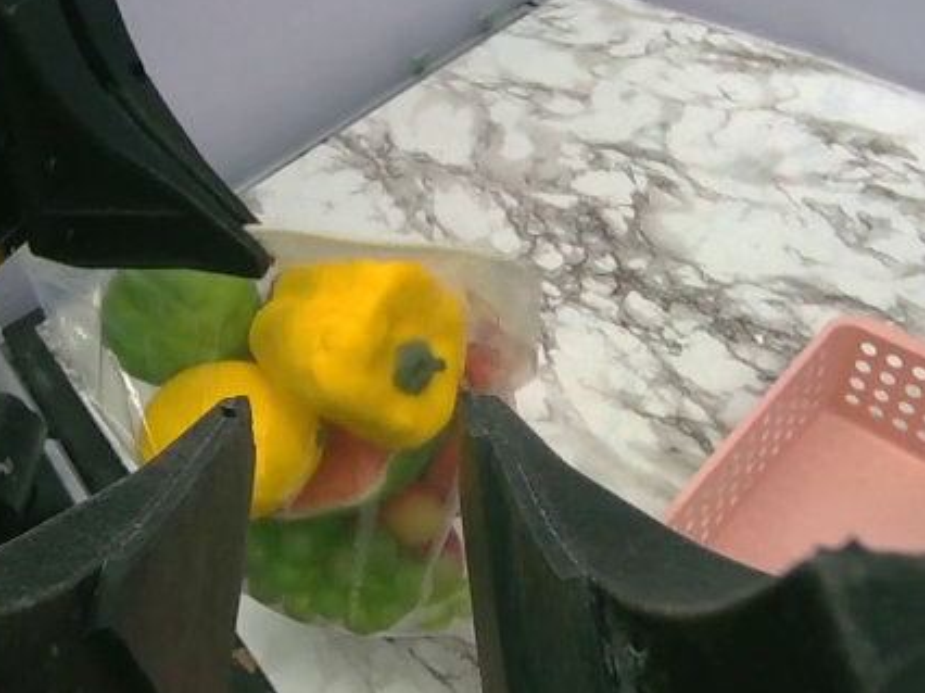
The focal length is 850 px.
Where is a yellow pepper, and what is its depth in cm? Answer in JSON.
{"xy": [365, 337], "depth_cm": 30.2}
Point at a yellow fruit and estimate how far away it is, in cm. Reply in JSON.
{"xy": [287, 439], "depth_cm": 32.9}
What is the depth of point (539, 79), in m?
0.86
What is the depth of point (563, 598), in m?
0.07
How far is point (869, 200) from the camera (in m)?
0.66
